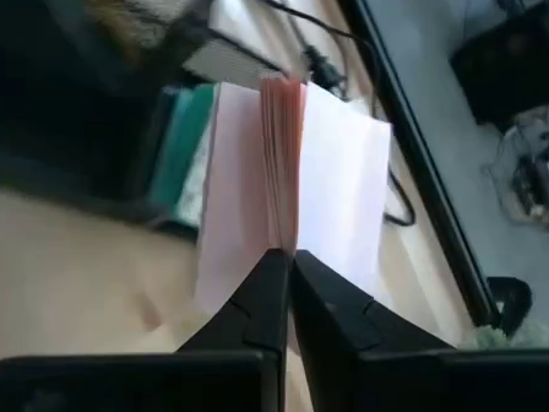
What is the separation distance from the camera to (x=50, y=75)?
192mm

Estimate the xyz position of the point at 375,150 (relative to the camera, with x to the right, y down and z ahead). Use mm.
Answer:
(42, -23, 168)

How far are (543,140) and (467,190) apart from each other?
1023mm

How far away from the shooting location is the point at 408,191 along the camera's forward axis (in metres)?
0.372

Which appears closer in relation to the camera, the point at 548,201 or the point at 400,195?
the point at 400,195

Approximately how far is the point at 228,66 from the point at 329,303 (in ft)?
0.626

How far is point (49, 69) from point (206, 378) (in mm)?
208

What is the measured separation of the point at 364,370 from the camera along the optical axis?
2.32 inches

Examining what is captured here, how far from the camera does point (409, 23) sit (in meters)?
2.165

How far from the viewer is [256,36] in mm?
293

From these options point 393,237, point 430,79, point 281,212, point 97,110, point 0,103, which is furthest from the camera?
point 430,79

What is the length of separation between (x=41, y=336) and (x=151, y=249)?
6.5 cm

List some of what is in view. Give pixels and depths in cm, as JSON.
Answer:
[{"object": "organizer", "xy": [16, 113], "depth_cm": 18.3}]

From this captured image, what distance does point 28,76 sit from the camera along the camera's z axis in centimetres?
18.7

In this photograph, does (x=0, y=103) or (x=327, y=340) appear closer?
(x=327, y=340)

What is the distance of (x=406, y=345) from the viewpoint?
62 millimetres

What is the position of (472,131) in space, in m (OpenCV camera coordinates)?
(1.149, -0.433, 2.339)

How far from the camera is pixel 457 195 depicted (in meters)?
2.101
